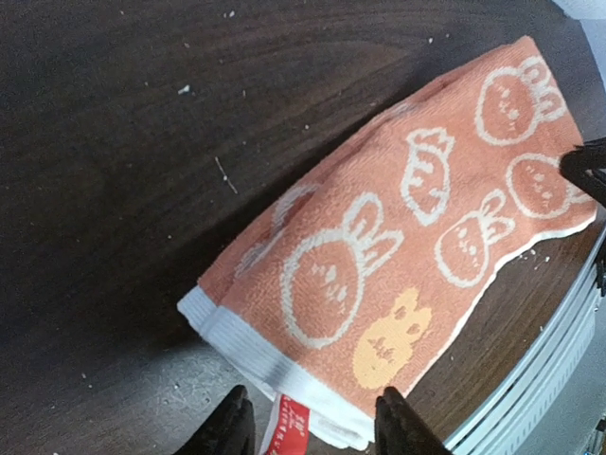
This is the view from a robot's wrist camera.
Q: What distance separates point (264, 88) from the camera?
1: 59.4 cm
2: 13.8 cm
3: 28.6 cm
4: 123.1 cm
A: 2: 13.8 cm
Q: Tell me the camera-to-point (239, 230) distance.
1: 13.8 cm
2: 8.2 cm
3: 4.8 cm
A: 1: 13.8 cm
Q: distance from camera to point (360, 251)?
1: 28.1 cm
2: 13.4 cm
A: 2: 13.4 cm
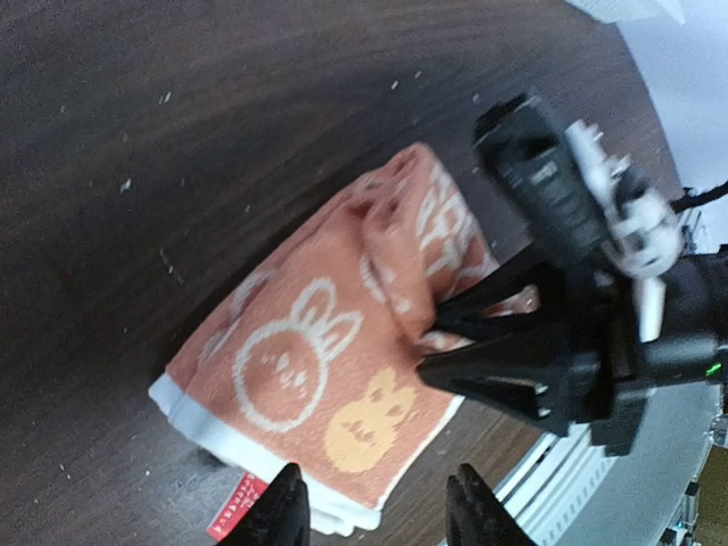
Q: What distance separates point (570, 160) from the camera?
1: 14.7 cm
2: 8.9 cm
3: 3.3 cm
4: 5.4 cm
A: 2: 8.9 cm
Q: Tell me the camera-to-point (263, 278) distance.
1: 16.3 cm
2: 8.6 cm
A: 1: 16.3 cm
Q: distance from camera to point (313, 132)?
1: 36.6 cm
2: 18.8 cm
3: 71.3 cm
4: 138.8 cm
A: 2: 18.8 cm
